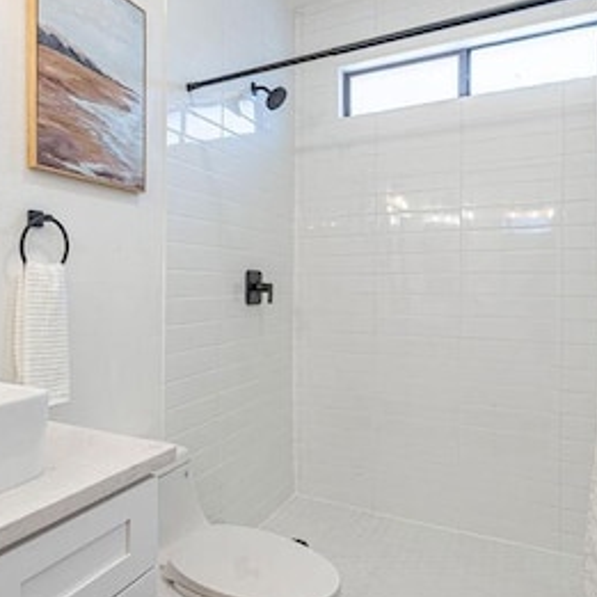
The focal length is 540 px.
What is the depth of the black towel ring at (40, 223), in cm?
135.7
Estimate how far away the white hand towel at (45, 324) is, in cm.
131.6
